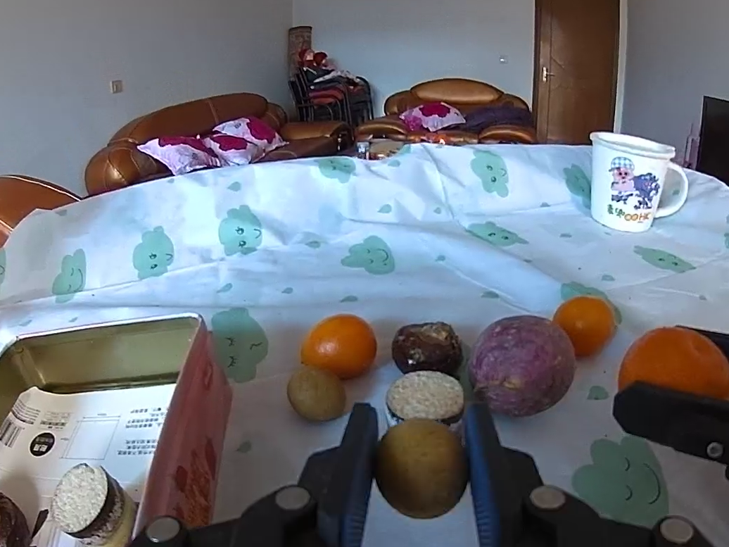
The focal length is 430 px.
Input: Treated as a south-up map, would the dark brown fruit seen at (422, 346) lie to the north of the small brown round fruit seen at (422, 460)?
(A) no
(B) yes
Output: A
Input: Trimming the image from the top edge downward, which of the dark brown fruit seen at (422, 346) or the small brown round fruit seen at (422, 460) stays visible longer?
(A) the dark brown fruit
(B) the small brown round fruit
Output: B
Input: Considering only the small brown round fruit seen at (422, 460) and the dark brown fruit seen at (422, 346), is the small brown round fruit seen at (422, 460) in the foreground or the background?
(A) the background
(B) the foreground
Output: B
